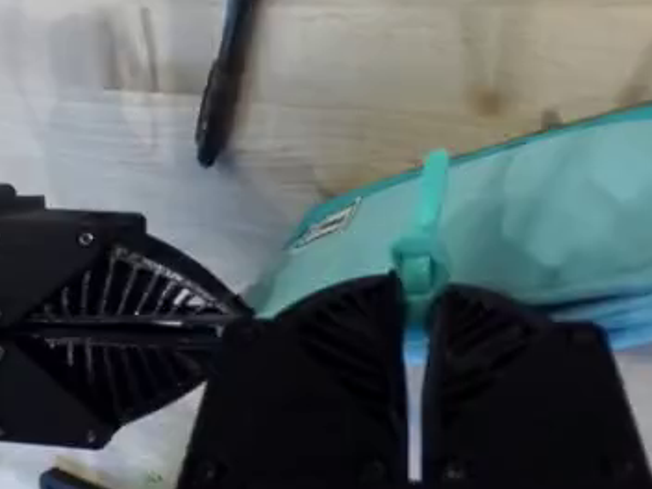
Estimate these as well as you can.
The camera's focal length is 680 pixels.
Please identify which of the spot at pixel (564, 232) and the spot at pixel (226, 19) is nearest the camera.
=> The spot at pixel (564, 232) is nearer the lens.
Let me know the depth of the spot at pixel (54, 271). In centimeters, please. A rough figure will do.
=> Looks like 26 cm.
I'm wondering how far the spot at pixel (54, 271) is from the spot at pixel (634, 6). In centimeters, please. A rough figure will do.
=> roughly 24 cm
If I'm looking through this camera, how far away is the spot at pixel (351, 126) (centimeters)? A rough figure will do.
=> 33 cm, roughly.
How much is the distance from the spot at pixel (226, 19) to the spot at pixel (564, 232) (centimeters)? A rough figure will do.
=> 21 cm or so.
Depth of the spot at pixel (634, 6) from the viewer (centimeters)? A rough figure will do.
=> 24 cm.
